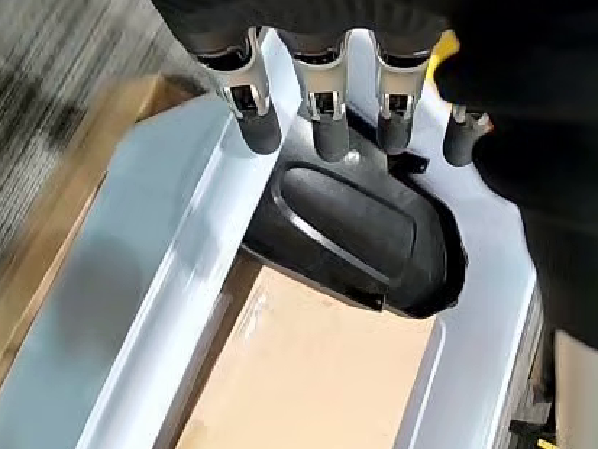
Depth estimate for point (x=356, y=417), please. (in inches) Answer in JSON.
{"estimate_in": 13.6}
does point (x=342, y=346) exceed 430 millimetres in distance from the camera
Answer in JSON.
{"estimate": false}
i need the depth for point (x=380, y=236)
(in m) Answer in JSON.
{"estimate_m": 0.328}
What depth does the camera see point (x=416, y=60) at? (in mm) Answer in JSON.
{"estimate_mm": 133}
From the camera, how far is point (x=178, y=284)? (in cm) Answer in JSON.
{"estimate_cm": 15.1}
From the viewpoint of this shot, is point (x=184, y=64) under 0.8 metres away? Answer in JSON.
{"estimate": true}
